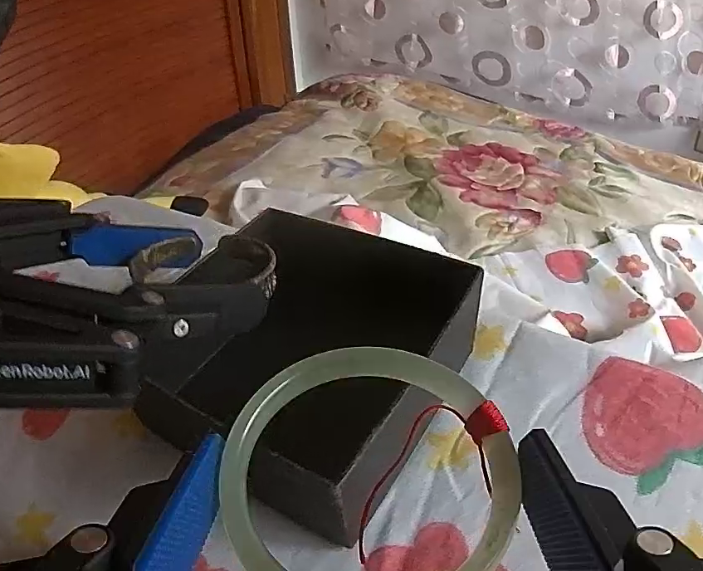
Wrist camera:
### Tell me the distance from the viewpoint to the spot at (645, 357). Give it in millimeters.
~520 mm

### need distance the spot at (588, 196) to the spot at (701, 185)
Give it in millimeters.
~317 mm

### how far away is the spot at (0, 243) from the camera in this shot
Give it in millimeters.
~162 mm

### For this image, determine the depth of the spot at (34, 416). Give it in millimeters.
~250 mm

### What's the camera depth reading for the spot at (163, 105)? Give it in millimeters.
~1059 mm

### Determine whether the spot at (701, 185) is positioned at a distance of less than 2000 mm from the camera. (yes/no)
Yes

